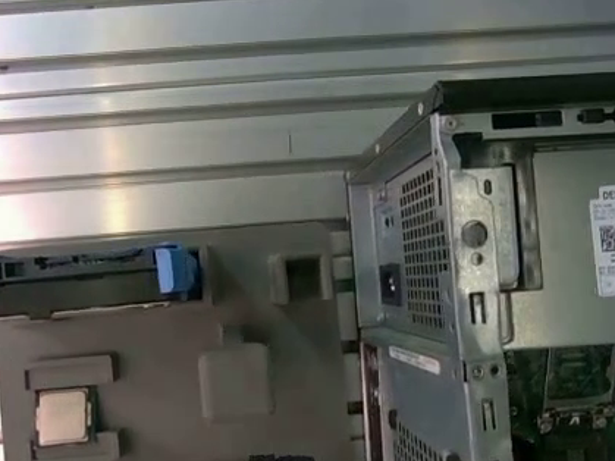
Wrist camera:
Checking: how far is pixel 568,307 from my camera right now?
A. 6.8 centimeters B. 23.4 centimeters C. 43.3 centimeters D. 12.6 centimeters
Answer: B
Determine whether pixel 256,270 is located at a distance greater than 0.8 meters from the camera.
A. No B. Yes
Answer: A
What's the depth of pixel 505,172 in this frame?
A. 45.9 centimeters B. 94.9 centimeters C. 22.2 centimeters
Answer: C
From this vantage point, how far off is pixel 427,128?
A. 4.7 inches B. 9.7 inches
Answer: B
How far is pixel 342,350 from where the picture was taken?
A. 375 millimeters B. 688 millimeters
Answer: A
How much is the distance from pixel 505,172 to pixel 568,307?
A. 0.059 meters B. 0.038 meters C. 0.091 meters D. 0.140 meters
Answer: A
